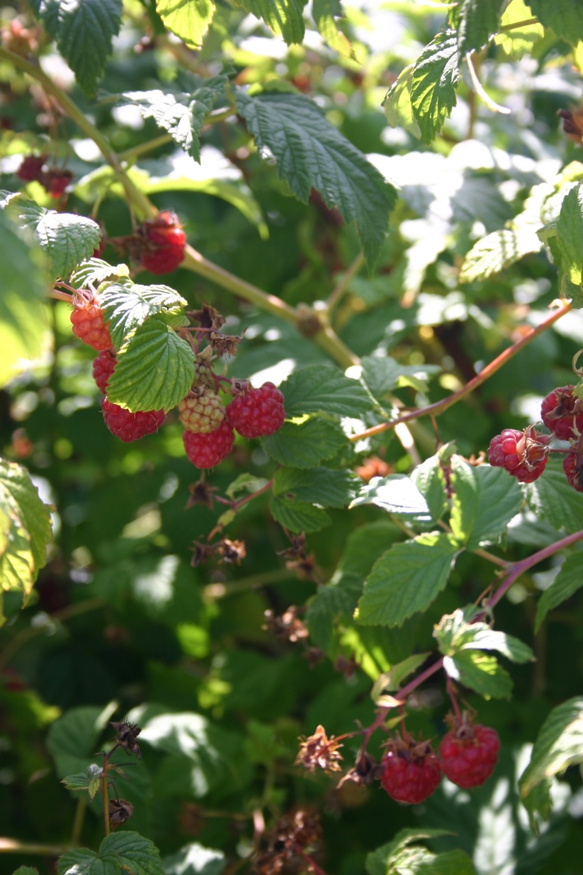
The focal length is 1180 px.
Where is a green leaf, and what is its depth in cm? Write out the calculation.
Location: (320, 162)
Opposite edges: (239, 88), (386, 228)
Apparent size = sqrt((386 - 239)**2 + (228 - 88)**2) = 203 px
True size ~ 6.6 cm
Depth = focal length * true size / apparent size = 1180 * 6.6 / 203 = 38.4 cm
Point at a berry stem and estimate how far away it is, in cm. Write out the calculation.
Location: (471, 383)
Opposite edges: (352, 440), (569, 309)
Apparent size = sqrt((569 - 352)**2 + (440 - 309)**2) = 253 px
True size ~ 7.8 cm
Depth = focal length * true size / apparent size = 1180 * 7.8 / 253 = 36.4 cm
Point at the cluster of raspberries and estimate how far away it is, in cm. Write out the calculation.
Location: (192, 409)
Opposite edges: (72, 331), (272, 433)
Apparent size = sqrt((272 - 72)**2 + (433 - 331)**2) = 225 px
True size ~ 6.3 cm
Depth = focal length * true size / apparent size = 1180 * 6.3 / 225 = 33.0 cm
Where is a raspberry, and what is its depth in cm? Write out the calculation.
Location: (469, 755)
Opposite edges: (458, 786), (480, 725)
Apparent size = sqrt((480 - 458)**2 + (786 - 725)**2) = 65 px
True size ~ 1.9 cm
Depth = focal length * true size / apparent size = 1180 * 1.9 / 65 = 34.5 cm
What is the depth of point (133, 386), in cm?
31.0
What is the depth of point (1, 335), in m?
0.245
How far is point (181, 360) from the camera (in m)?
0.314
